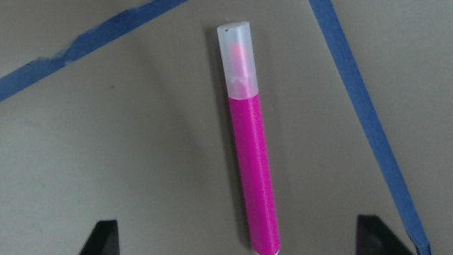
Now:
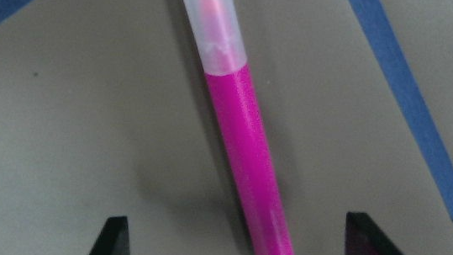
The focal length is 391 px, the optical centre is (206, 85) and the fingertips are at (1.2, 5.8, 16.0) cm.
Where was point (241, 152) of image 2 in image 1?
[248, 158]
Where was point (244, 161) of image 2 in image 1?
[250, 165]
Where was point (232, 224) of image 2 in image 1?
[235, 215]
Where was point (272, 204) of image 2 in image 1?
[268, 202]
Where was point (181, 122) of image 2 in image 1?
[207, 132]
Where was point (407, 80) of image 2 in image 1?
[373, 118]
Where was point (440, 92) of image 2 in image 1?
[398, 129]
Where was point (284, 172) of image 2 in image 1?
[278, 178]
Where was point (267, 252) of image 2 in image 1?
[261, 239]
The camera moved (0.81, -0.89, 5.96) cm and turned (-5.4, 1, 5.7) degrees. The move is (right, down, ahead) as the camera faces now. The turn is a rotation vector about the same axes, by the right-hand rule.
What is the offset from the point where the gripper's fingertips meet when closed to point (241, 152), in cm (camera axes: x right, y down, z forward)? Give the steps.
Same point in image 1: (248, 158)
Lens distortion: small
Without the rotation = (248, 158) rotated by (5.4, -1, -5.7) degrees = (246, 116)
Shift in y = 116 - 152 = -36 px
Pixels from centre = 116 - 85 = 31 px
Depth = (focal length * move down - pixels from centre * move ahead) / shift = (391 * (-0.89) - 31 * 5.96) / (-36) = (-347.99 - 184.76) / (-36) = -532.75 / (-36) = 14.8 cm
Right of the camera = (x - centre x) * depth / focal length = (241 - 206) * 14.8 / 391 = 1.3 cm
Down from the camera = (y - centre y) * depth / focal length = (152 - 85) * 14.8 / 391 = 2.5 cm
Offset = (right, down, depth) - fingertips = (1.3, 2.5, 14.8) - (1.2, 5.8, 16.0) = (0.1, -3.3, -1.2) cm
Between the fingers? no
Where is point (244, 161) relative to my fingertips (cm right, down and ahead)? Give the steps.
Same point in image 1: (250, 165)
Lens distortion: small
Without the rotation = (250, 165) rotated by (5.4, -1, -5.7) degrees = (248, 123)
Shift in y = 123 - 161 = -38 px
Pixels from centre = 123 - 85 = 38 px
Depth = (focal length * move down - pixels from centre * move ahead) / shift = (391 * (-0.89) - 38 * 5.96) / (-38) = (-347.99 - 226.48) / (-38) = -574.47 / (-38) = 15.1 cm
Right of the camera = (x - centre x) * depth / focal length = (244 - 206) * 15.1 / 391 = 1.5 cm
Down from the camera = (y - centre y) * depth / focal length = (161 - 85) * 15.1 / 391 = 2.9 cm
Offset = (right, down, depth) - fingertips = (1.5, 2.9, 15.1) - (1.2, 5.8, 16.0) = (0.3, -2.9, -0.9) cm
Between the fingers? no
